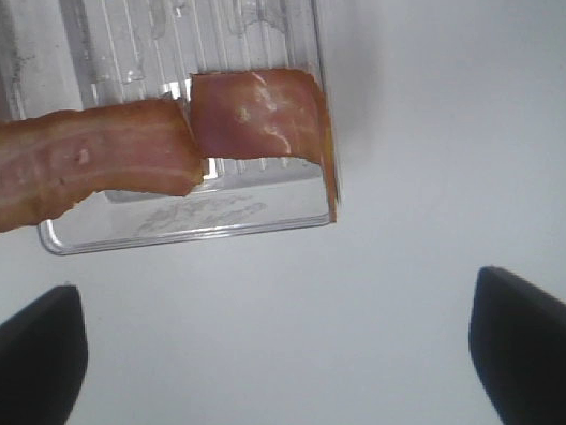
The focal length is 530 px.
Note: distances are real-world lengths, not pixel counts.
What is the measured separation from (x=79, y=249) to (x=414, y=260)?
0.583 ft

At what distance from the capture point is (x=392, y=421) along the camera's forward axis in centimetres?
30.7

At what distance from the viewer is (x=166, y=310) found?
299mm

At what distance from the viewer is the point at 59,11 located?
0.255 m

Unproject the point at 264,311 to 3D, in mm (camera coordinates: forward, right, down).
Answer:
(294, -10, 53)

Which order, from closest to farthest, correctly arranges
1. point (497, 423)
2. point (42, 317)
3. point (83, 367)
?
point (42, 317), point (83, 367), point (497, 423)

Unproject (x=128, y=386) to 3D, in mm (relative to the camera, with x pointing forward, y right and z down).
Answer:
(317, -90, 100)

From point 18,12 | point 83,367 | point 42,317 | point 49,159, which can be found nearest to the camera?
point 42,317

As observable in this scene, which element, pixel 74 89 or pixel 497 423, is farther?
pixel 497 423

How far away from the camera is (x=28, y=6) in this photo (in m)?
0.256

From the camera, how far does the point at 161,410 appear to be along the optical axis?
32.0 cm

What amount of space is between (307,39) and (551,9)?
4.20 inches

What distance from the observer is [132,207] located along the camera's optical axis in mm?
282

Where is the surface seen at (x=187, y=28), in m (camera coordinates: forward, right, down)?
(0.251, -0.046, -0.088)

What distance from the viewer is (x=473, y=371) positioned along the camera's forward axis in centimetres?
29.3

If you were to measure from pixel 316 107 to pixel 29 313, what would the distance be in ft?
0.552

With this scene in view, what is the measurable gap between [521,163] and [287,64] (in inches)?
4.70

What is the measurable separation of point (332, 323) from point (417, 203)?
79 millimetres

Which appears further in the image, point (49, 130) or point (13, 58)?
point (13, 58)

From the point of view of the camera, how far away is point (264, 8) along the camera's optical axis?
245mm

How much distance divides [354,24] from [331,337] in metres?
0.162

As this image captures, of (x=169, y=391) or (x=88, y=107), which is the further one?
(x=169, y=391)

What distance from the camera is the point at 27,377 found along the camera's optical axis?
9.6 centimetres
